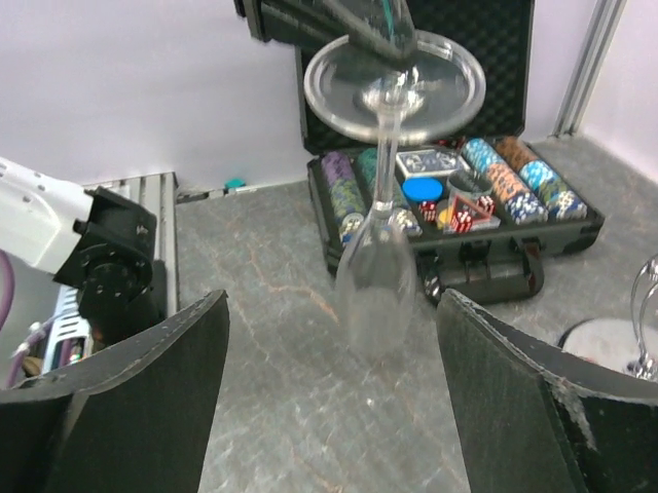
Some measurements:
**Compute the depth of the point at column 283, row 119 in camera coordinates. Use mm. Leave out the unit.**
696

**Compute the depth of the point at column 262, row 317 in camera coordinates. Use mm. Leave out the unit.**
477

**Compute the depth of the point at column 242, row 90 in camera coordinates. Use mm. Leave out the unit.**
651

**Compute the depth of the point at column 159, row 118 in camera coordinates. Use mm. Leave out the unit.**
647

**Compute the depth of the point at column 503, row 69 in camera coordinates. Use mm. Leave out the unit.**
627

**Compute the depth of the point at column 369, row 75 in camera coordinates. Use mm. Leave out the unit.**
182

